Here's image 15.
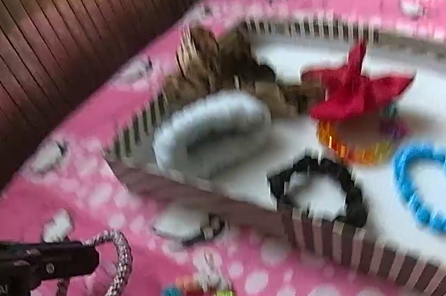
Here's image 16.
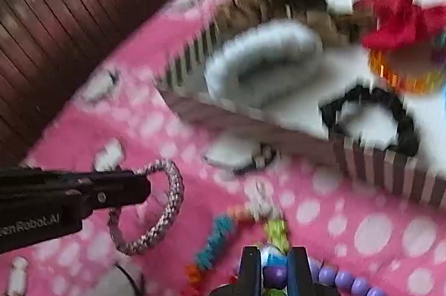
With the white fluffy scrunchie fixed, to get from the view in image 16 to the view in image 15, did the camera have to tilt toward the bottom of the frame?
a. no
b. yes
a.
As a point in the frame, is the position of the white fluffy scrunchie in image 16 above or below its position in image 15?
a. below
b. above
b.
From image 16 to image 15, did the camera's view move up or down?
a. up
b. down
a.
